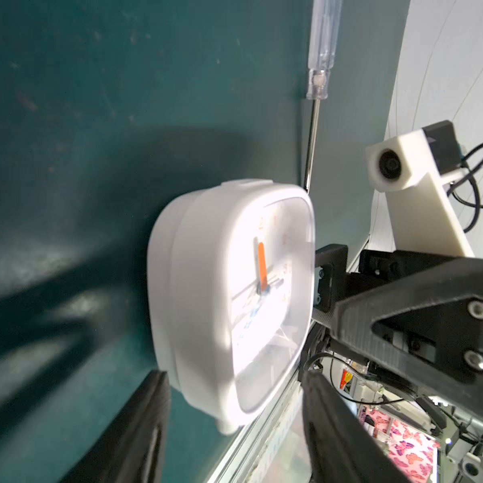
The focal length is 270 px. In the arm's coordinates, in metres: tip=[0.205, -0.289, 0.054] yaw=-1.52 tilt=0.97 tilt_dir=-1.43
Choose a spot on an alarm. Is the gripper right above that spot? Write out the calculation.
Alarm: at (230, 252)
Going straight down, the gripper lands at: (232, 384)
Error right in the picture ~ 0.006 m
Error up in the picture ~ 0.045 m
Picture right, in the arm's axes = (cos(yaw), sin(yaw)) = (cos(-1.52), sin(-1.52)) = (0.051, -0.999)
Picture up, in the arm's axes = (-sin(yaw), cos(yaw)) = (0.999, 0.051)
Move = error right * picture right + error up * picture up = 0.006 * (0.051, -0.999) + 0.045 * (0.999, 0.051) = (0.045, -0.004) m
Target = tip + move = (0.205, -0.289) + (0.045, -0.004) = (0.250, -0.293) m
Length of the move = sqrt(0.045**2 + (-0.004)**2) = 0.045 m
Lined up (within 0.02 m)? 0.045 >= 0.02, so no
